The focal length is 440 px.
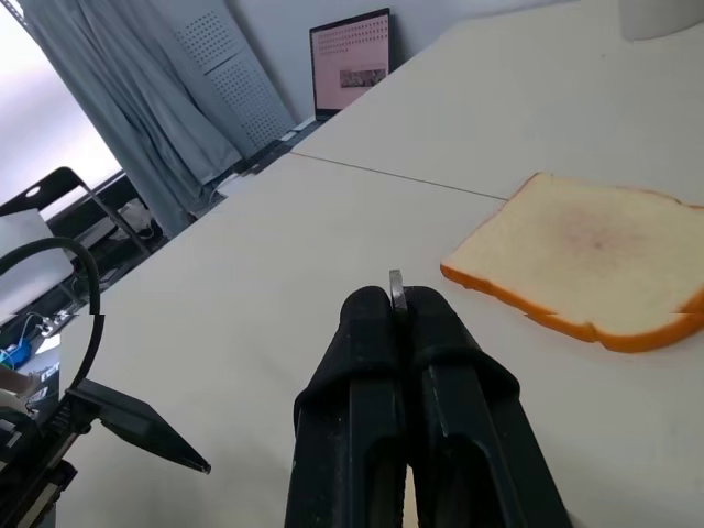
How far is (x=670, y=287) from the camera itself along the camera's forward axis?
0.204 metres

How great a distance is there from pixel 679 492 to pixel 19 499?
25.8cm

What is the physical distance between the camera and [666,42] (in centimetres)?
39.0

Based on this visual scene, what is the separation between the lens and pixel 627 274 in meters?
0.220

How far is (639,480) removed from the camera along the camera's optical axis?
0.542ft

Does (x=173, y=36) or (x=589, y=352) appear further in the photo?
(x=173, y=36)

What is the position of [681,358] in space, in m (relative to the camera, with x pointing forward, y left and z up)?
(0.191, -0.148, -0.040)

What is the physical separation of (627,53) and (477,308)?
0.329m

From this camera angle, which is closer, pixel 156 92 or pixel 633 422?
pixel 633 422

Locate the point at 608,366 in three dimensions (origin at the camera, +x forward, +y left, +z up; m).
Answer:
(0.203, -0.123, -0.047)

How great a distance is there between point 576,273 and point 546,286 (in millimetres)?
18

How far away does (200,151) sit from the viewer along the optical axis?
4.324 ft

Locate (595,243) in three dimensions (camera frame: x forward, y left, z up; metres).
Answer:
(0.244, -0.140, 0.013)

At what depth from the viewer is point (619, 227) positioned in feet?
0.802

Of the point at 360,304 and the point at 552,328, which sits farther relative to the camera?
the point at 552,328

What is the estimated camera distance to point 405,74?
0.673 m

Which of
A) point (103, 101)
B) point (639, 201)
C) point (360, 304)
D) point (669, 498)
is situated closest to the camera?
point (360, 304)

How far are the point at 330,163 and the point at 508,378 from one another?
50.0 centimetres

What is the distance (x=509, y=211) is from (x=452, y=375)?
25.7 cm

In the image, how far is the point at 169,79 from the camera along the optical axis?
1260 mm

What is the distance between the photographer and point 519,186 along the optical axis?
33.2cm

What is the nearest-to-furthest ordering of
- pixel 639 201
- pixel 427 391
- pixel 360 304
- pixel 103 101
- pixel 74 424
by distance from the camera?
pixel 427 391, pixel 360 304, pixel 74 424, pixel 639 201, pixel 103 101

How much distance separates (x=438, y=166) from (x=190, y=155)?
107.4 cm
